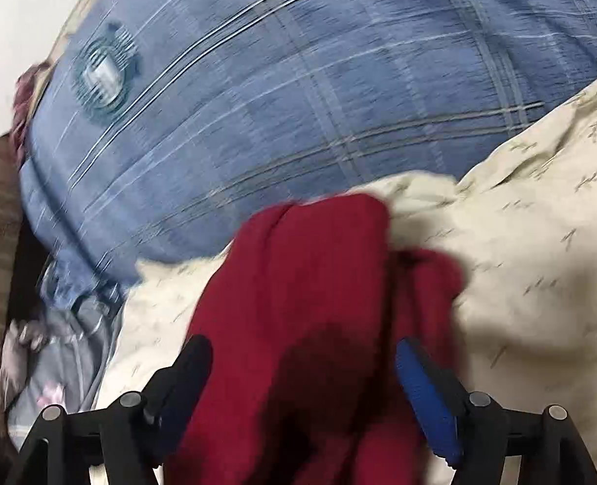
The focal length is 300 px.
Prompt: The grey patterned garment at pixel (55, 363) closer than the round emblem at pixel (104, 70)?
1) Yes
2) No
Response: 2)

